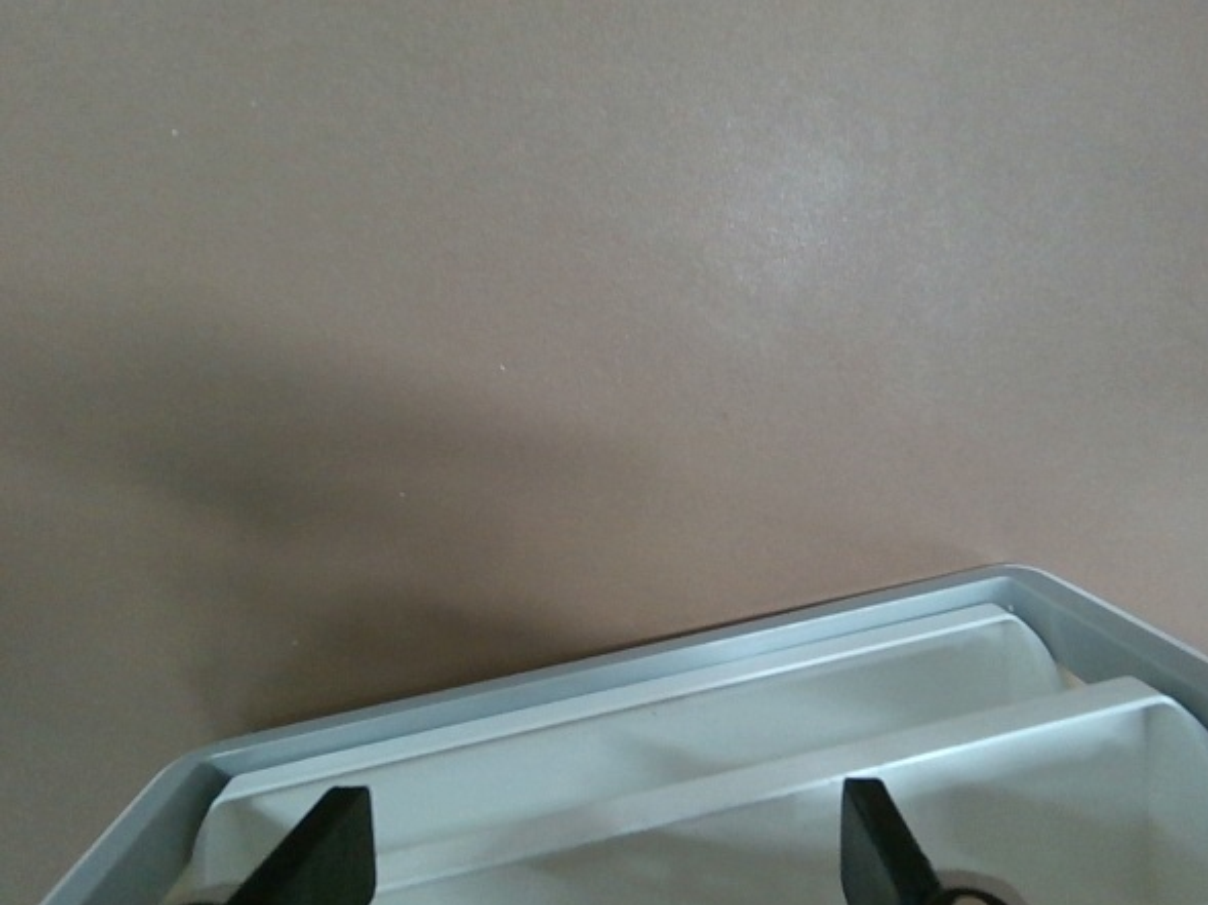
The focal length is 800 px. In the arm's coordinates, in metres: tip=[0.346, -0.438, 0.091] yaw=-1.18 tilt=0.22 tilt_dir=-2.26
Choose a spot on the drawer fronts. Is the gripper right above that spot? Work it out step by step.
Drawer fronts: pixel (677, 821)
Where the gripper would land: (599, 607)
Offset right in the picture ≈ 0.013 m
Offset up in the picture ≈ -0.007 m
Picture right, in the arm's axes = (cos(yaw), sin(yaw)) = (cos(-1.18), sin(-1.18)) = (0.381, -0.925)
Picture up, in the arm's axes = (-sin(yaw), cos(yaw)) = (0.925, 0.381)
Move = offset right × picture right + offset up × picture up = 0.013 × (0.381, -0.925) + (-0.007) × (0.925, 0.381) = (-0.002, -0.015) m
Target = tip + move = (0.346, -0.438) + (-0.002, -0.015) = (0.344, -0.453) m
Length of the move = √((-0.002)² + (-0.015)²) = 0.015 m
Lined up (within 0.02 m)? 0.015 < 0.02, so yes
